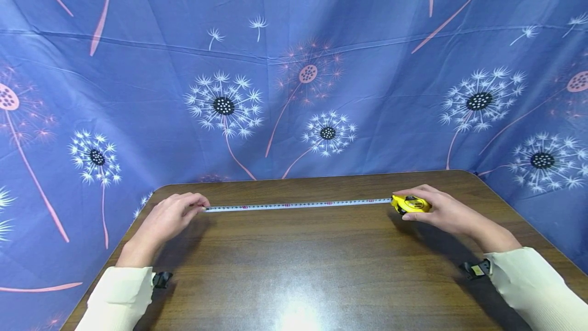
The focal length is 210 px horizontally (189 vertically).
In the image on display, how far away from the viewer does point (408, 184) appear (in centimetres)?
64.5

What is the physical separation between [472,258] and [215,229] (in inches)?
23.14

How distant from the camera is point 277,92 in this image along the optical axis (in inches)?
18.45

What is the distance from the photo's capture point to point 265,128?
54.3cm

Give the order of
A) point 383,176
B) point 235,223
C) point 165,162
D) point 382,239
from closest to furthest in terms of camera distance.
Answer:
point 382,239 < point 235,223 < point 165,162 < point 383,176

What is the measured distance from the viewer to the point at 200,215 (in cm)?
58.8

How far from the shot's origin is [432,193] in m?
0.431

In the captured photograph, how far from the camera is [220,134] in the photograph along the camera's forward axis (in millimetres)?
562

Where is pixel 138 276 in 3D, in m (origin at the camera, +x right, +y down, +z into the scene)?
(-0.242, 0.197, 0.343)

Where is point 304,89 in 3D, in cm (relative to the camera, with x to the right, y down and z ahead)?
(3.5, -19.2, 48.2)

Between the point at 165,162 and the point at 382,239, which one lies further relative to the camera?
the point at 165,162

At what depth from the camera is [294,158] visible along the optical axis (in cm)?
63.9

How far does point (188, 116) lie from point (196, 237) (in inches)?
13.14

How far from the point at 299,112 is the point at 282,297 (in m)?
0.451

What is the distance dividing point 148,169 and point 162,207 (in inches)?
10.54

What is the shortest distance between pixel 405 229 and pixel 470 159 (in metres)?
0.368

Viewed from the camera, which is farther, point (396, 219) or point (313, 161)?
point (313, 161)

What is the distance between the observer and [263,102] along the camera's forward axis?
1.600ft

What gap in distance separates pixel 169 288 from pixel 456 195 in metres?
0.764

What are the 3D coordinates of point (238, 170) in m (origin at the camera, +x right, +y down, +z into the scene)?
(-0.154, 0.014, 0.655)

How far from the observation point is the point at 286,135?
1.886 ft

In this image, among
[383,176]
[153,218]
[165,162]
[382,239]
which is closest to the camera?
[153,218]

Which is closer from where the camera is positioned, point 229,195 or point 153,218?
point 153,218
